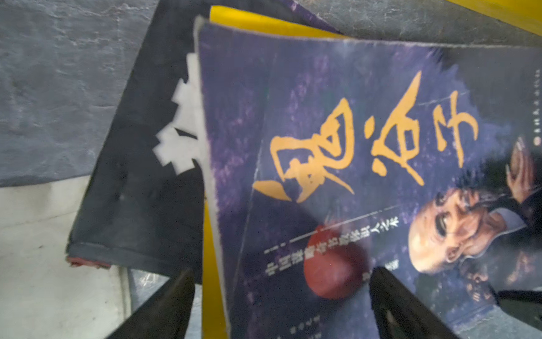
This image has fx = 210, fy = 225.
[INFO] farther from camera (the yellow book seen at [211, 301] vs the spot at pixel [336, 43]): the yellow book seen at [211, 301]
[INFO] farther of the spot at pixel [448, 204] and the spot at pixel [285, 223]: the spot at pixel [448, 204]
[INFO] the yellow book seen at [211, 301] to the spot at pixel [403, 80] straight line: 126 mm
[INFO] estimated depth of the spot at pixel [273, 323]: 87 mm
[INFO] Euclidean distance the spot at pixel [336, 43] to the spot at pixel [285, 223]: 66 mm
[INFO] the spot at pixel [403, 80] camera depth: 89 mm
